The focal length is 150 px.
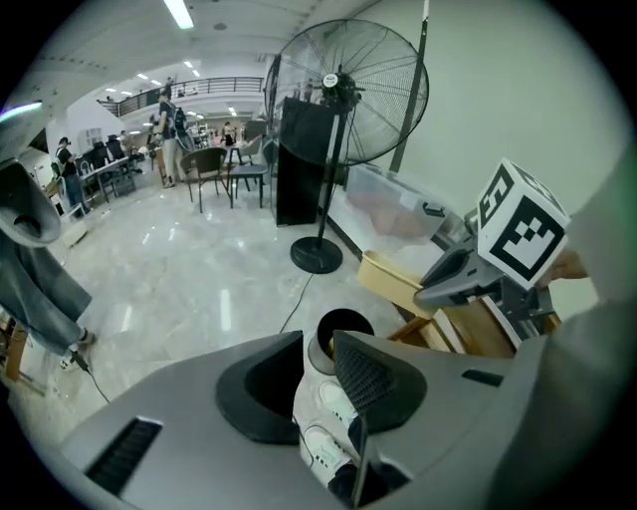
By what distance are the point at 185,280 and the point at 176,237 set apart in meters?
0.59

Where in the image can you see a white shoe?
(324, 445)

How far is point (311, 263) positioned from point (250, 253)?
46.1 centimetres

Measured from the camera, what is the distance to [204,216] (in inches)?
53.11

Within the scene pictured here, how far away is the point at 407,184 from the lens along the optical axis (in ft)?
3.04

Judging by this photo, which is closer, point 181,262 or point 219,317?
point 219,317

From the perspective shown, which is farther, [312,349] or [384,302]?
[384,302]

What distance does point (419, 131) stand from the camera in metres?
0.71

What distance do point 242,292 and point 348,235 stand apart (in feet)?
3.03

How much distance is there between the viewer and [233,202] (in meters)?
1.66

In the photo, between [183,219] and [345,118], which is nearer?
[345,118]

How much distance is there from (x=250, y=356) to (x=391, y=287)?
214mm

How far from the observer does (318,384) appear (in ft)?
1.77

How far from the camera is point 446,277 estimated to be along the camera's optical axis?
0.511ft

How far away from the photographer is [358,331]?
594mm

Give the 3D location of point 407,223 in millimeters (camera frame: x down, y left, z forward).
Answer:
(-160, -434, 654)

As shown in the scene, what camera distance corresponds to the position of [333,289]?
3.115 feet

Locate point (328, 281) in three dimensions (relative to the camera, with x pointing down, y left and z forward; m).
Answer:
(0.164, -0.078, 0.994)
